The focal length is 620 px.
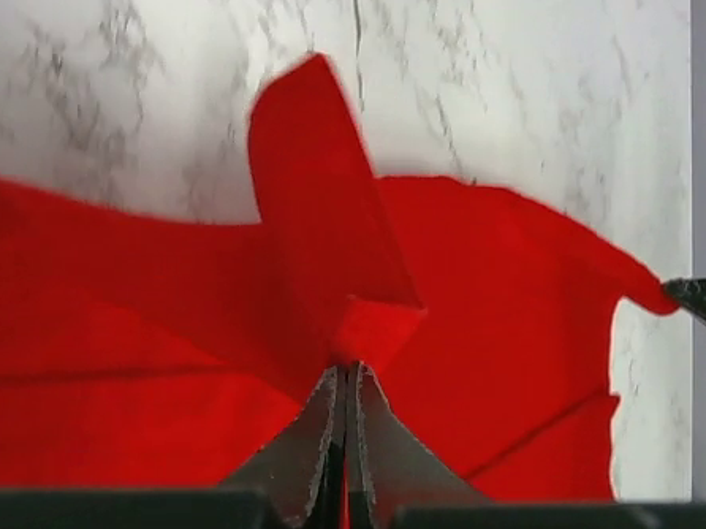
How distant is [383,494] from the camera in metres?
0.074

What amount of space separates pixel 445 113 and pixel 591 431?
13.37 inches

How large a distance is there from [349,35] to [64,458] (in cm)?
29.2

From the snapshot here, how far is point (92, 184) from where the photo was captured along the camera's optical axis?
0.295 metres

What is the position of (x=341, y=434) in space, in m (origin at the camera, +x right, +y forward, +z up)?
(-0.002, 0.100, -0.028)

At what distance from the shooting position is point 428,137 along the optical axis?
443mm

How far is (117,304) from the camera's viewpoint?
29.9 cm

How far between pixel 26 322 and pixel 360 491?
245 millimetres

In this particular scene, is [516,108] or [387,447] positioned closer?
[387,447]

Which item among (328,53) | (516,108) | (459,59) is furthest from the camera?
(516,108)

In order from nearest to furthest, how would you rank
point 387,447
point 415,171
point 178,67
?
1. point 387,447
2. point 178,67
3. point 415,171

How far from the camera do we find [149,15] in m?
0.315

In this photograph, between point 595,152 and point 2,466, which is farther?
point 595,152

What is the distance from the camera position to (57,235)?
0.278 m

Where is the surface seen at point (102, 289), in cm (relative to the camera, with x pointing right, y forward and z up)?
(-11.9, 29.4, -1.2)

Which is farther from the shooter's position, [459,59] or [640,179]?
[640,179]

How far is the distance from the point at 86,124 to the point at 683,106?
2.194 feet

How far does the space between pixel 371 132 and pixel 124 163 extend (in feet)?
0.543

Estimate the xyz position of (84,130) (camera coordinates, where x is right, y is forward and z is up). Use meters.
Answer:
(-0.126, 0.294, 0.063)

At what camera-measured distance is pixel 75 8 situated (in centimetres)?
29.2

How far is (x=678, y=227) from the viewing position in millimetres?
711

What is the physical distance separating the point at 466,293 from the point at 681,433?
0.444 m

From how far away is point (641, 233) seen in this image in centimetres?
65.3
